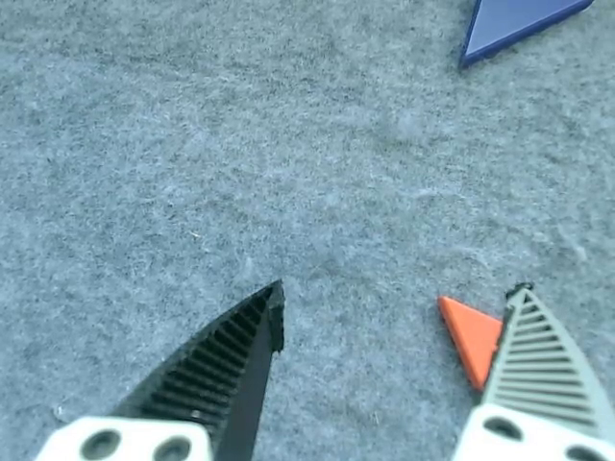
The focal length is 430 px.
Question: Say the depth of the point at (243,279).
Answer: 17.5 centimetres.

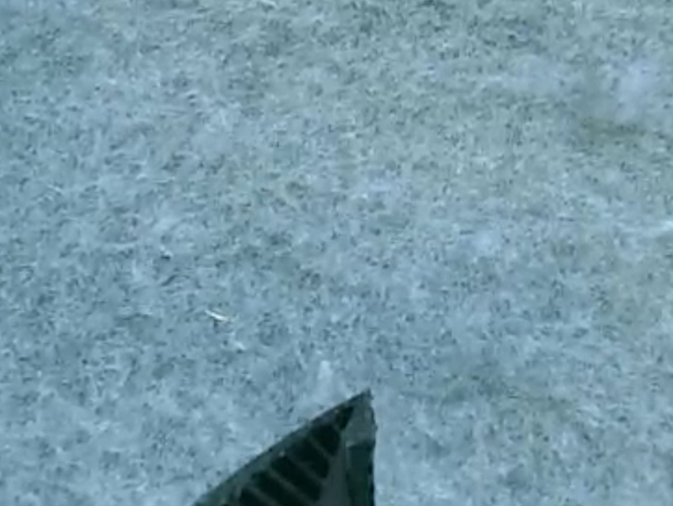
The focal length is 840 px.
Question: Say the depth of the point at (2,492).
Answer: 17.6 centimetres.

